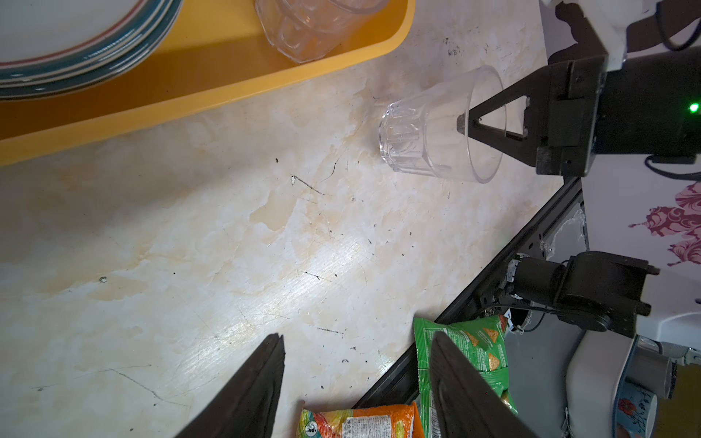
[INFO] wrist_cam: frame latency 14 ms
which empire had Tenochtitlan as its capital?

the Aztec Empire

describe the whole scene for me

A worn, pale tabletop has a yellow-orange tray with stacked plates and a clear cup in it. A second robot arm's black gripper is at the rim of another clear cup lying on its side. Green and orange packets are near the bottom, and this camera's own dark gripper fingers show at the lower edge.

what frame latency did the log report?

The log reported a frame latency of 14 ms.

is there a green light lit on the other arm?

yes, a small green one

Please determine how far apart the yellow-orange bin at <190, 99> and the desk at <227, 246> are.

Around 0.113 m

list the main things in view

clear cups, stacked plates, yellow-orange tray, snack-like packets, robot arm, gripper fingers, worn tabletop

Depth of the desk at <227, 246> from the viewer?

Around 0.198 m

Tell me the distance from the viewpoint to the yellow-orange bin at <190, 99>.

Around 0.120 m

